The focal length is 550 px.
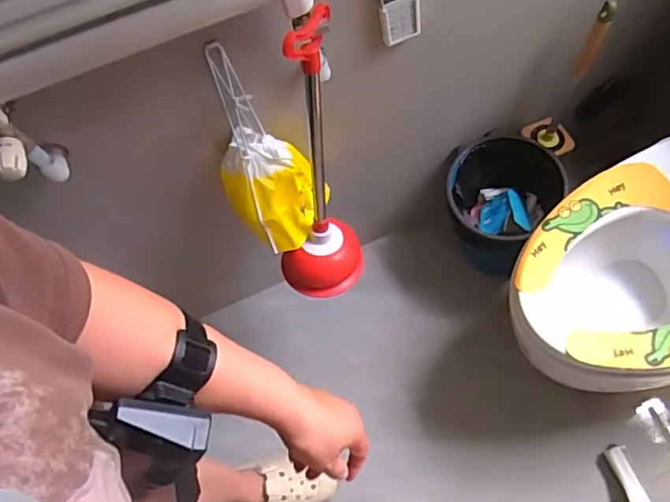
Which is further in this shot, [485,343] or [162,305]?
[485,343]

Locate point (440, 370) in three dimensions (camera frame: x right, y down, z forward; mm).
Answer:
(254, 282, 1313)

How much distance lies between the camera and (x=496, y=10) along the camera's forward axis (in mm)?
908

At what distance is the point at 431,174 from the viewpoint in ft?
4.141

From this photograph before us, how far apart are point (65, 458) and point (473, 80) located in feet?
3.251

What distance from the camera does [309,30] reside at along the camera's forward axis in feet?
2.184

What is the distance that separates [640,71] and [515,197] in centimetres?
38.5

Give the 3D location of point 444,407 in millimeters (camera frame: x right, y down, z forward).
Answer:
(257, 362, 1287)

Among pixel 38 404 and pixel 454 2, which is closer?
pixel 38 404

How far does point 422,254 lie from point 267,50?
733mm

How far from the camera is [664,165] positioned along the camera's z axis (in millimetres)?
953

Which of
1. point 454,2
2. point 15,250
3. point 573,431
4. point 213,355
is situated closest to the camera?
point 15,250

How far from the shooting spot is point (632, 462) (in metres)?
1.176

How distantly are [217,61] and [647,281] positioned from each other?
93.1 centimetres

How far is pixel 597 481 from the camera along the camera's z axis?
3.780ft

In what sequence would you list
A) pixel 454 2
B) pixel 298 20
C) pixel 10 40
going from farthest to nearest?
pixel 454 2 → pixel 298 20 → pixel 10 40

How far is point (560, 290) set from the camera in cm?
116.8

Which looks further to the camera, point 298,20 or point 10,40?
point 298,20

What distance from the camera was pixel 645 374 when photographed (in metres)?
0.865

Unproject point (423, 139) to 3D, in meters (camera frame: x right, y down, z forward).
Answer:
(0.193, -0.241, 1.162)

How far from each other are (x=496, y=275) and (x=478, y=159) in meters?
0.284

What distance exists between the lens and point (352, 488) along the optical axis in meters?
1.266

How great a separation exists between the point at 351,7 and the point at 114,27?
0.327 meters
